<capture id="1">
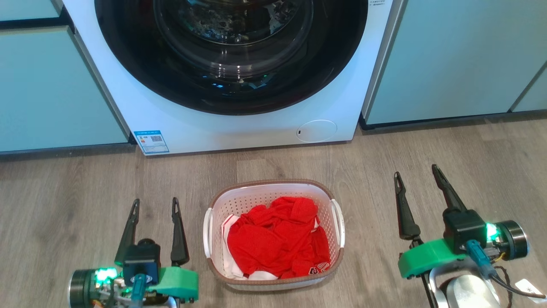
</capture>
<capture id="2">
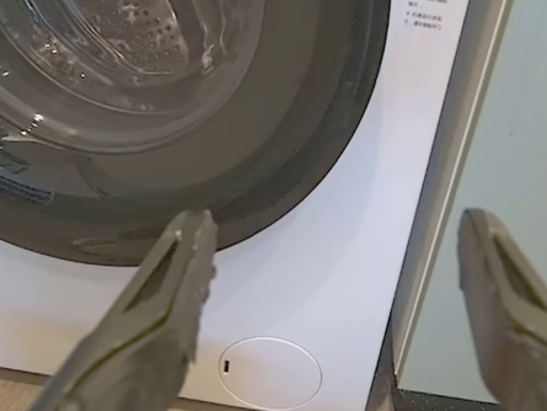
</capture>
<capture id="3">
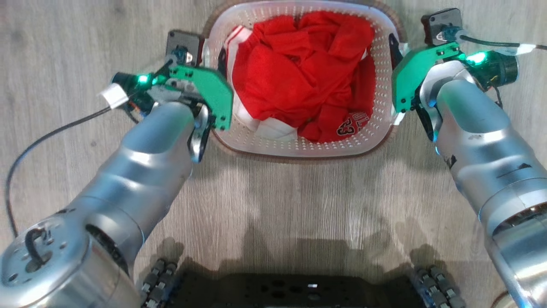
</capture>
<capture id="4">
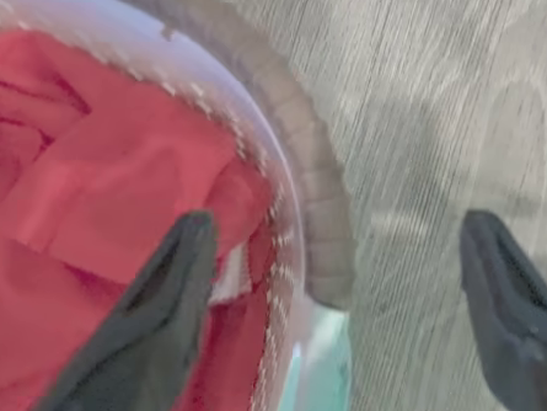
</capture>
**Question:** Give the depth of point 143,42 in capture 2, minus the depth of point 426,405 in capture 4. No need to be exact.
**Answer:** 24 centimetres

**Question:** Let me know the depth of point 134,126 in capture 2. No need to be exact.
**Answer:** 55 centimetres

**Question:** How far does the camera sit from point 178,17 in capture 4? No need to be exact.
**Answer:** 14 centimetres

